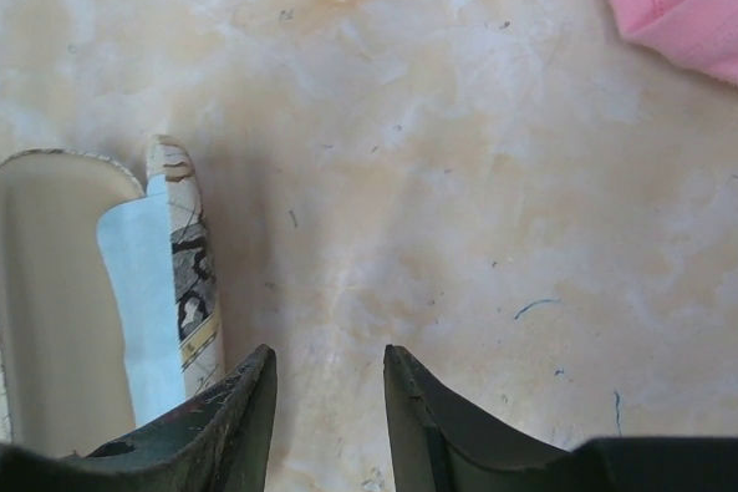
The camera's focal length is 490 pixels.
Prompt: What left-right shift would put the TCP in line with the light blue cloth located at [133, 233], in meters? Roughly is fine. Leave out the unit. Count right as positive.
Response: -0.09

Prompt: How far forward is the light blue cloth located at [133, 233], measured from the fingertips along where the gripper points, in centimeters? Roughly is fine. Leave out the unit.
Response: 7

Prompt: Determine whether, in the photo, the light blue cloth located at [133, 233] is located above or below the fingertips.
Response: above

